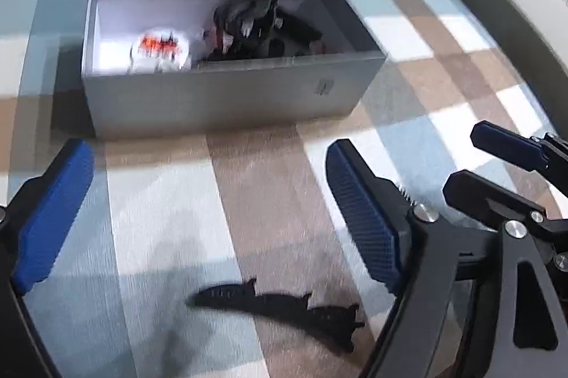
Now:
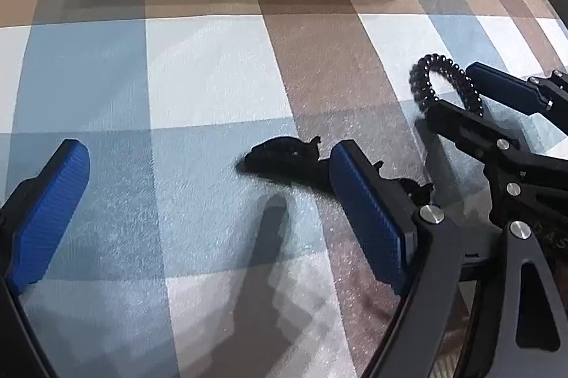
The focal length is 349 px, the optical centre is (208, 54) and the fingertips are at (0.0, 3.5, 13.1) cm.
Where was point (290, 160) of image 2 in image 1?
[231, 298]
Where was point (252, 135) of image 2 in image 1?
[201, 276]
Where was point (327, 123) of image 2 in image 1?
[266, 259]
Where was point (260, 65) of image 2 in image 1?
[208, 212]
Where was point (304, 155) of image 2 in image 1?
[243, 294]
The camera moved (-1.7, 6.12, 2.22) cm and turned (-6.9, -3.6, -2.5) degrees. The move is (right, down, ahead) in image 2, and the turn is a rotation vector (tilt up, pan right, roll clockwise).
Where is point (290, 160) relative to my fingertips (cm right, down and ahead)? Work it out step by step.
Match in image 1: (231, 298)
Lens distortion: too large to triangulate
Estimated depth ≈ 13.1 cm
Right of the camera ≈ 3.2 cm
Down from the camera ≈ 4.2 cm
Offset = (right, down, depth) − fingertips = (3.2, 4.2, 13.1) − (0.0, 3.5, 13.1) = (3.2, 0.7, 0.0) cm
Is that point where the fingertips would close? maybe
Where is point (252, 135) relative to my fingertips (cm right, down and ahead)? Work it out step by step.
Match in image 1: (201, 276)
Lens distortion: too large to triangulate
Estimated depth ≈ 14.6 cm
Right of the camera = (x − centre x) × depth ÷ focal length = (252 − 208) × 14.6 ÷ 349 = 1.8 cm
Down from the camera = (y − centre y) × depth ÷ focal length = (135 − 54) × 14.6 ÷ 349 = 3.4 cm
Offset = (right, down, depth) − fingertips = (1.8, 3.4, 14.6) − (0.0, 3.5, 13.1) = (1.8, -0.1, 1.5) cm
Is that point where the fingertips would close? maybe
